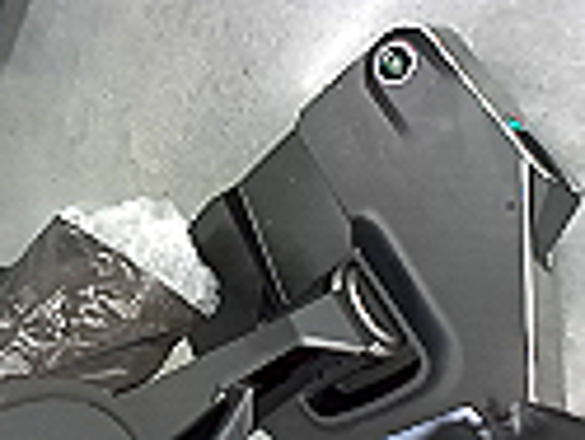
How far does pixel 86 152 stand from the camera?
1440 mm

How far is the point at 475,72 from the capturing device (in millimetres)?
513

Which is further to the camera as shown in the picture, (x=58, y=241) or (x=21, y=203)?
(x=21, y=203)

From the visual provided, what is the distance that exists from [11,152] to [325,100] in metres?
1.579

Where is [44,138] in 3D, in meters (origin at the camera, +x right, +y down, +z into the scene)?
(-0.875, -0.291, 1.574)

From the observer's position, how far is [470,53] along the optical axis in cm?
56.4

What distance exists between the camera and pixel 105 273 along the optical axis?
51.4 centimetres

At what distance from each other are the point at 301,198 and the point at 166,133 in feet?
2.194

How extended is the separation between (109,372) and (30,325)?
0.335ft

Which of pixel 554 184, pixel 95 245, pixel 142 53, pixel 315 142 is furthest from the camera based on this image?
pixel 142 53

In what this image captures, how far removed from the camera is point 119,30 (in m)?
1.264

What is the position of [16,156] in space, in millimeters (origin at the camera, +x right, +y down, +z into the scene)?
(-1049, -242, 1703)

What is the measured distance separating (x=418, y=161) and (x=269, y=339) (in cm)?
28.7

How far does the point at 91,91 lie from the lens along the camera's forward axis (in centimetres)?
137.8

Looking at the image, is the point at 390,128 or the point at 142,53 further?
the point at 142,53

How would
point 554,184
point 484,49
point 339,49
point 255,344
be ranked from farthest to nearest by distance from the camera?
point 339,49, point 484,49, point 554,184, point 255,344

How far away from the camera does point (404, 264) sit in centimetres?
53.0

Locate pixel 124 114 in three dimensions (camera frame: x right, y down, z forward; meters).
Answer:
(-0.498, -0.314, 1.303)

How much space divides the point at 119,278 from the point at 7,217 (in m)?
1.612

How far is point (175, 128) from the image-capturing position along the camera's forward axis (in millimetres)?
1183

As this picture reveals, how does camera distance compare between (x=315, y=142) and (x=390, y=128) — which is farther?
(x=315, y=142)

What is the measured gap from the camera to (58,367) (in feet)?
1.638

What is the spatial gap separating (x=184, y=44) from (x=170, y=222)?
2.471 ft
